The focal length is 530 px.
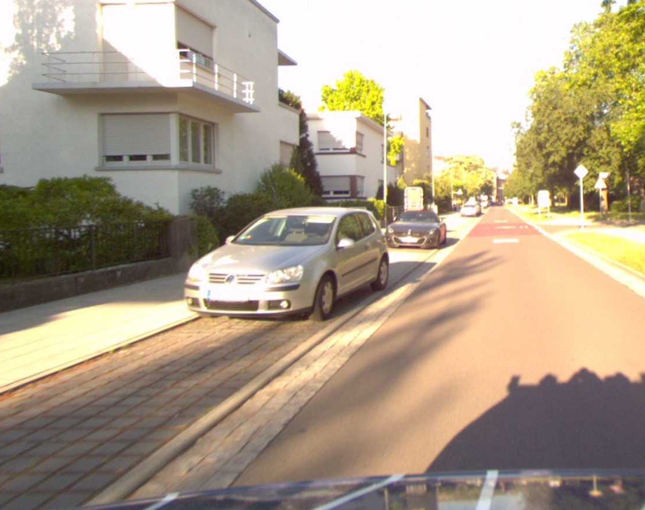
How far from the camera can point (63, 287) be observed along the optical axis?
387 inches

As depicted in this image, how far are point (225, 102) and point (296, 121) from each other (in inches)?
333

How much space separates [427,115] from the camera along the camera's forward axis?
72.8 m

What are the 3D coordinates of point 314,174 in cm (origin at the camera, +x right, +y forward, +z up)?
(-15, 3190, 458)

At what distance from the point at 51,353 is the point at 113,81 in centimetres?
1320

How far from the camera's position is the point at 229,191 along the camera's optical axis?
68.5 ft

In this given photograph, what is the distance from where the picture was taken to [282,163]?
2250cm

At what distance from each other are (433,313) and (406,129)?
63546 millimetres

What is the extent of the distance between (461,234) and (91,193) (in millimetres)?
18136

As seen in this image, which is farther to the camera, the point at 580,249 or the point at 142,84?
the point at 142,84

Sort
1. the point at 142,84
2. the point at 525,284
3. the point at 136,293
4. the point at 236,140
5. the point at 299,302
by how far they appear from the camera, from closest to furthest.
the point at 299,302, the point at 525,284, the point at 136,293, the point at 142,84, the point at 236,140

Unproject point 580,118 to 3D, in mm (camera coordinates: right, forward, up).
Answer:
(17580, 32963, 9305)

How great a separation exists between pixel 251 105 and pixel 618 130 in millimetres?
25352

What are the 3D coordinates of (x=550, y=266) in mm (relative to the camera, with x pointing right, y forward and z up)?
(5891, 12946, -366)

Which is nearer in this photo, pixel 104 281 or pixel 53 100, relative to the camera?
pixel 104 281

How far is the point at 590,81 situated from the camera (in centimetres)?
3301

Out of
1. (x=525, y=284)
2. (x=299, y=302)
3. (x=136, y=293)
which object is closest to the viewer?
(x=299, y=302)

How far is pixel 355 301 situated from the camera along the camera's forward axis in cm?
966

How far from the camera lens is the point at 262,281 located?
7038 mm

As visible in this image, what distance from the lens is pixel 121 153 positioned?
1854 cm

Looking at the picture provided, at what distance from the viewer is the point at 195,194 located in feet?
60.1

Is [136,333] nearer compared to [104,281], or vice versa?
[136,333]

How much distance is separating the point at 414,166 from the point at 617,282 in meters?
60.0
